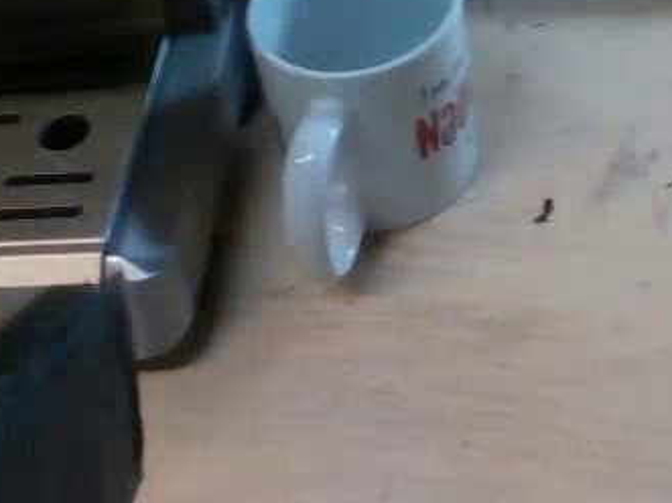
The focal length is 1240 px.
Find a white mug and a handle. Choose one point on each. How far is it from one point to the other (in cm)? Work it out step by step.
White mug: at (358, 15), depth ≈ 50.6 cm
Handle: at (323, 211), depth ≈ 43.7 cm
Offset across the image ≈ 7.3 cm
Depth offset = 50.6 - 43.7 = 6.9 cm
Straight-line distance = √(offset across the image² + depth offset²) = √(7.3² + 6.9²) = 10.0 cm
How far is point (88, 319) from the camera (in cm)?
10.0
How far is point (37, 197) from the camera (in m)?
0.46
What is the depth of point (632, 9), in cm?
58.2
